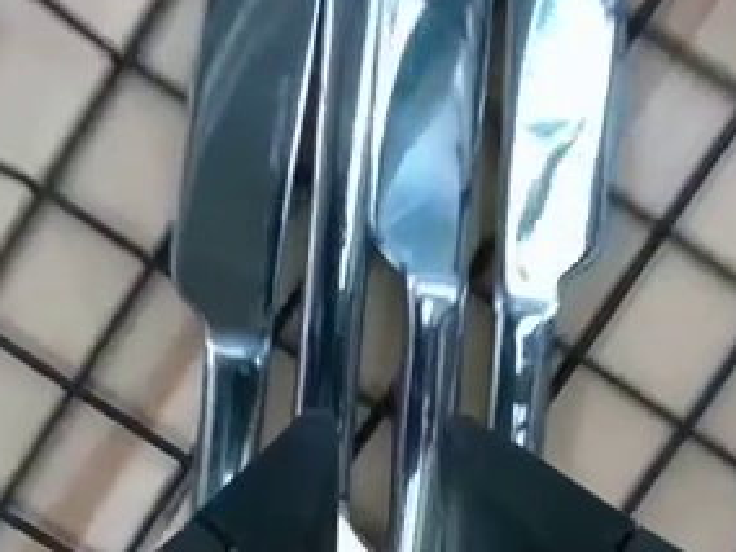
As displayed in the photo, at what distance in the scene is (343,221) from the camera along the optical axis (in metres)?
0.15

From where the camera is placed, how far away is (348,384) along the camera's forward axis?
14.9 centimetres

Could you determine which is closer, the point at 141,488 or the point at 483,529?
the point at 483,529

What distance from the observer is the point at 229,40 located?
13.9cm

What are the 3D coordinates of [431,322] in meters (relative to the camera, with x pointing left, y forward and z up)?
(-0.011, 0.147, -0.008)

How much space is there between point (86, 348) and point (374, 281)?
0.06 metres

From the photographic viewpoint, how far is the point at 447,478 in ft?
0.32

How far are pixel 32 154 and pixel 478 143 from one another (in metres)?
0.08

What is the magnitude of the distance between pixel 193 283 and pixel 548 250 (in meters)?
0.06

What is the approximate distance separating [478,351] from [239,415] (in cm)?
4.4

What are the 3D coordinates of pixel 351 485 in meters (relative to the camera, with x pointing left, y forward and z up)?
(0.003, 0.154, -0.039)

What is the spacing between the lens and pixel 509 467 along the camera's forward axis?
0.09 metres

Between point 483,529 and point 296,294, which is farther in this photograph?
point 296,294

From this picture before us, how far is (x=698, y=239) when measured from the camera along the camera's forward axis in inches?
6.26

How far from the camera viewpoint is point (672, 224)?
0.16 m

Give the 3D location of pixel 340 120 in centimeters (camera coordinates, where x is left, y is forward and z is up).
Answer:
(0.5, 14.4, 2.6)

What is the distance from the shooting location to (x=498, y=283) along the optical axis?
14.7cm

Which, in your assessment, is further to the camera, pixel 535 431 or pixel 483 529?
pixel 535 431

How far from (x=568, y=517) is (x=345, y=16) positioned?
0.311 feet

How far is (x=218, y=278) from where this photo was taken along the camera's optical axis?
14.2 cm
